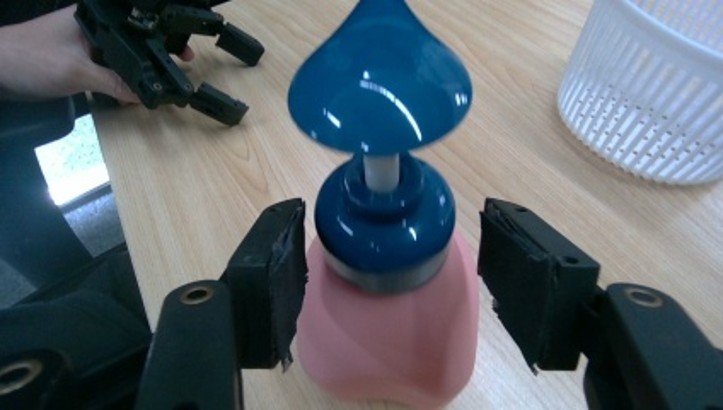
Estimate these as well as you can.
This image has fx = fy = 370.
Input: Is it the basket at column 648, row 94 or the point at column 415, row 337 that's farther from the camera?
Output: basket at column 648, row 94
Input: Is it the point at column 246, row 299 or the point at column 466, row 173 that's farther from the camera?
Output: point at column 466, row 173
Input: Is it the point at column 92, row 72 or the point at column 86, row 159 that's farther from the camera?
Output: point at column 86, row 159
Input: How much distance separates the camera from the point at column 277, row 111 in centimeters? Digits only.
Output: 32.0
